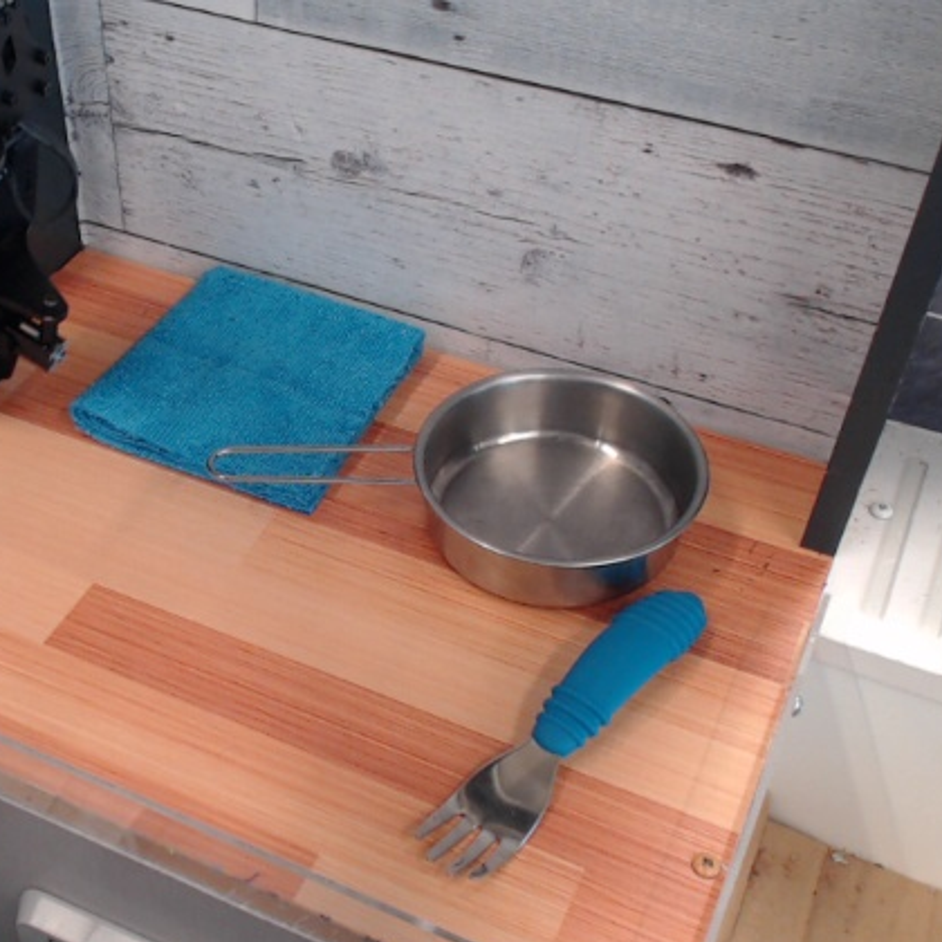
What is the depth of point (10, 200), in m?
0.484
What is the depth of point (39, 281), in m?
0.490
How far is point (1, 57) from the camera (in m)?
0.409
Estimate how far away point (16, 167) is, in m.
0.474
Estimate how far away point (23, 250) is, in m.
0.496
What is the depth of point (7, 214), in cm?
48.8
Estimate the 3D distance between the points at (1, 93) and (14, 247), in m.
0.083
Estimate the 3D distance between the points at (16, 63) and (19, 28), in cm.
1.7
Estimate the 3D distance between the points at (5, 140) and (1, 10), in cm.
5.3
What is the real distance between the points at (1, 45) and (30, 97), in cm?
4.2
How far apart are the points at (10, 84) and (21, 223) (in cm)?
8.2
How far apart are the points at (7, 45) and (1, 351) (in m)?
0.125
